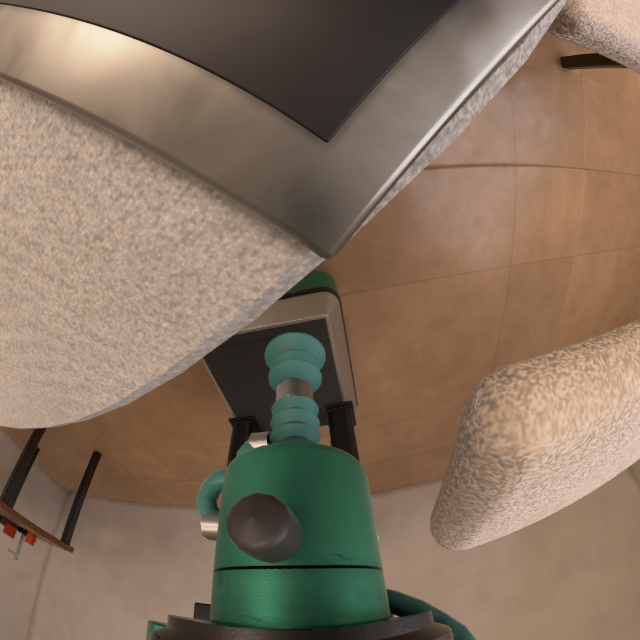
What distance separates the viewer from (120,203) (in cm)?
14.1

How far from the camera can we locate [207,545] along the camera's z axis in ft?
5.829

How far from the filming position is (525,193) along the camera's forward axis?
34.33 inches

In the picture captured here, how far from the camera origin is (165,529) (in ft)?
6.201

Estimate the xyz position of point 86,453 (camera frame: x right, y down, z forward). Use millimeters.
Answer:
(-1741, 995, 1647)

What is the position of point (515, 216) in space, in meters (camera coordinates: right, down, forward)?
(0.724, -0.383, 0.922)

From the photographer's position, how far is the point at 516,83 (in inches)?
25.55

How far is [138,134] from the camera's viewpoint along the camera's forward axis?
111mm

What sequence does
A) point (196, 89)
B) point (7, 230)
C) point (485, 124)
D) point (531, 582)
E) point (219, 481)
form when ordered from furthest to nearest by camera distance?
point (531, 582) > point (485, 124) > point (7, 230) > point (196, 89) > point (219, 481)

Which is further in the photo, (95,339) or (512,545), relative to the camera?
(512,545)

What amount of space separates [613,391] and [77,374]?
444 mm

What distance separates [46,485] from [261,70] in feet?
12.376

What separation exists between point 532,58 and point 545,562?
269.8cm

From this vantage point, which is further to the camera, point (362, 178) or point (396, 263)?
point (396, 263)

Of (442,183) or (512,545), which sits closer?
(442,183)

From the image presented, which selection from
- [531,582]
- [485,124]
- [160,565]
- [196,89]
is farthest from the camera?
[160,565]

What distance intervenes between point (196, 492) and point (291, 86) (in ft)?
8.034

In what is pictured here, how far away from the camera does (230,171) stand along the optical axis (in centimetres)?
12.8

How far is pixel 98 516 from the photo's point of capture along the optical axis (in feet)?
6.397

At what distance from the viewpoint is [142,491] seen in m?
1.944

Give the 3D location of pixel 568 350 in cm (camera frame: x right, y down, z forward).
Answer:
(20.0, 2.5, 18.7)

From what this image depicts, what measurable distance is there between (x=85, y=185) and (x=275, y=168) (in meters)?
0.119

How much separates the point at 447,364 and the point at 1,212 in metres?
1.454
